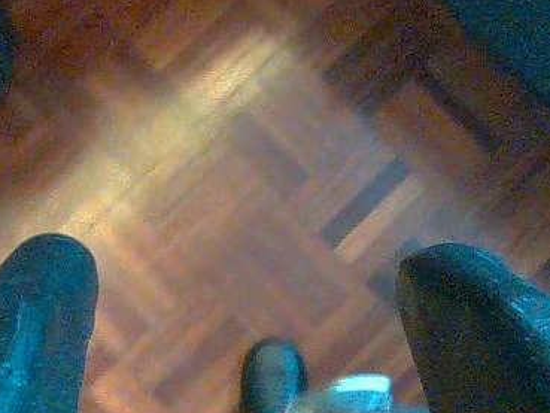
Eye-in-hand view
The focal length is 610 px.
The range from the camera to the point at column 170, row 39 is 0.667 m.
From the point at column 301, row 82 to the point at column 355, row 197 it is 0.140 m.
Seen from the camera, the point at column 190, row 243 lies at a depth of 0.644 m.
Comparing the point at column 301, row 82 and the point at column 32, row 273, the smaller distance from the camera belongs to the point at column 32, row 273.
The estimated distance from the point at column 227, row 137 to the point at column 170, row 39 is 0.127 m.
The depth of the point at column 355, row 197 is 0.676 m.
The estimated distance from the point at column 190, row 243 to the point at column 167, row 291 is 0.057 m.
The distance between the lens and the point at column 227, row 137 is 0.663 m.
